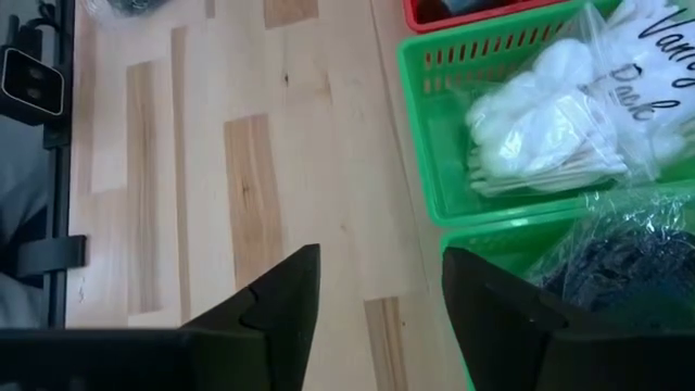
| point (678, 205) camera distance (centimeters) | 17 |
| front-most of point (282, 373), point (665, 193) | point (282, 373) |
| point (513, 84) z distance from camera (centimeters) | 21 |
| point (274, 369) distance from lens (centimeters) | 6 |
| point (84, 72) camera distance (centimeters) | 32 |
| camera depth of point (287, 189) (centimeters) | 26 |
